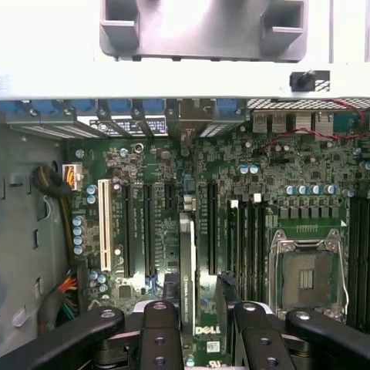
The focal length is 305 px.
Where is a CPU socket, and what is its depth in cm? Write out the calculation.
Position in the image: (308, 278)
Edges: (269, 273), (342, 273)
Size in pixels = 342 − 269 = 73 px
Real size ≈ 7.5 cm
Distance from the camera = focal length × real size / size in pixels = 305 × 7.5 / 73 = 31.3 cm
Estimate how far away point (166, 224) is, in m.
0.29
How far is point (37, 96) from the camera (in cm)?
13.8
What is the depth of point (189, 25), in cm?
29.9
